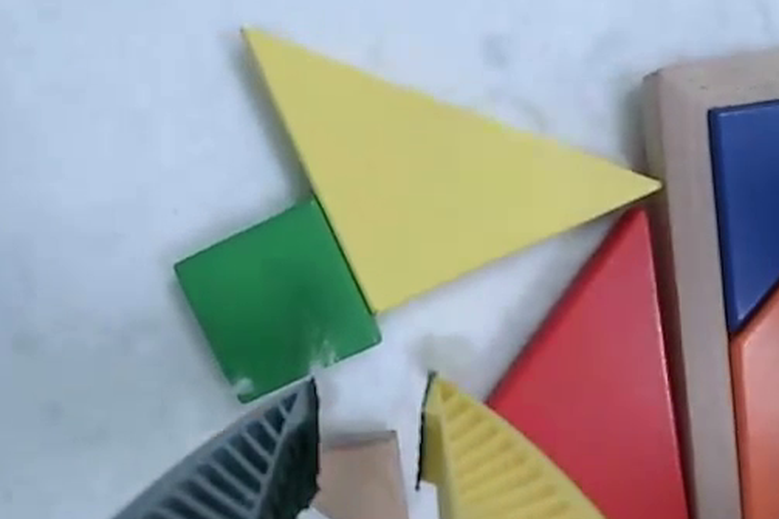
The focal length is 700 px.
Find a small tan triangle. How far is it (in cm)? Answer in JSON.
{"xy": [367, 499], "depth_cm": 16.6}
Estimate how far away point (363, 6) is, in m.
0.158
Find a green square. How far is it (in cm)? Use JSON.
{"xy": [274, 298], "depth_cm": 15.7}
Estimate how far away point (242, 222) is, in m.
0.163
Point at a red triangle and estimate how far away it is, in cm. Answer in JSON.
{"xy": [607, 391], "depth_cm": 15.6}
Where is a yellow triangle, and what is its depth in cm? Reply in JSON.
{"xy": [439, 183], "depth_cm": 15.5}
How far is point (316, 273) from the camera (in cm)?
15.6
